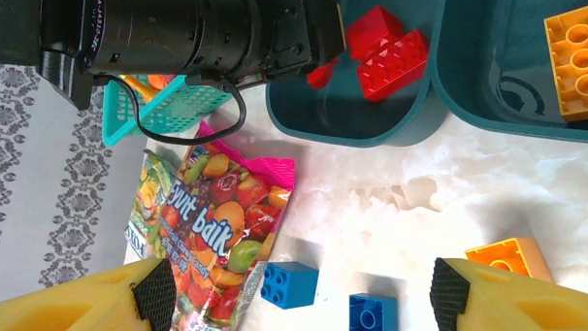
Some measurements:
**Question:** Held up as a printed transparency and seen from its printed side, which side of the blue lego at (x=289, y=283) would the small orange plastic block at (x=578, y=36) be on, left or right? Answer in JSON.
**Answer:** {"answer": "right"}

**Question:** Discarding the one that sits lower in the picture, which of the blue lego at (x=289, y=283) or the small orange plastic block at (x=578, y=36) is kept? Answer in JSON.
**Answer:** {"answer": "the small orange plastic block"}

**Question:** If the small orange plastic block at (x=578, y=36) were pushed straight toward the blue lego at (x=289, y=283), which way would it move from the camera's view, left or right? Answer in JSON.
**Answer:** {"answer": "left"}

